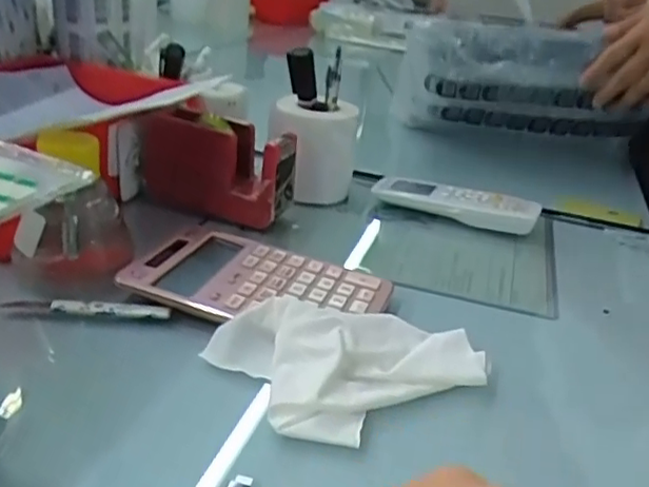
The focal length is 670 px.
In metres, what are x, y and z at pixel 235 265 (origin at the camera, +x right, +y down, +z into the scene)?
(-0.066, 0.016, 0.499)

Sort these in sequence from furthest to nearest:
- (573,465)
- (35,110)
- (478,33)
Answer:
(573,465)
(478,33)
(35,110)

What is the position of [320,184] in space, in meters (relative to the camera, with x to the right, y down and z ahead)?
(-0.004, -0.056, 0.643)

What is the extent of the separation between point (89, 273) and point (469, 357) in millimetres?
269

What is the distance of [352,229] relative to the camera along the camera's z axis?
65.9cm

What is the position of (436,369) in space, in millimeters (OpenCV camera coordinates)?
(68, 76, 406)

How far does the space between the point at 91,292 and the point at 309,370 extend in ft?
0.589

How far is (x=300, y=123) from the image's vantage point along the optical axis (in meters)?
0.631

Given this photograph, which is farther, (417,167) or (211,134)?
(417,167)

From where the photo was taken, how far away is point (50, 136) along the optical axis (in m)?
0.448

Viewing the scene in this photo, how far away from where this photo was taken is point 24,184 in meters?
0.324

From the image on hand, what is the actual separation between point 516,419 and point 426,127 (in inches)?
16.73

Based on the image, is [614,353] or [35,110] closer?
[35,110]

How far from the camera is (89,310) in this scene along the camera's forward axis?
1.448 feet

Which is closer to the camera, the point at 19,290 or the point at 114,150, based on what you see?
the point at 19,290

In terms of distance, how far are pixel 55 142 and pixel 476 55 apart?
54.0cm

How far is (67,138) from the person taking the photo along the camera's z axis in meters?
0.451

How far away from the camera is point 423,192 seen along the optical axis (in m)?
0.664

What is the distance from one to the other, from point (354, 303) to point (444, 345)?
74 mm

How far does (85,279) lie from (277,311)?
145mm

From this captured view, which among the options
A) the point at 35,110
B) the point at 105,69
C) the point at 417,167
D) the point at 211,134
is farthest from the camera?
the point at 417,167

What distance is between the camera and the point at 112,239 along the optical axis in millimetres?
493

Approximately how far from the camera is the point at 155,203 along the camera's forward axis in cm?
61.6
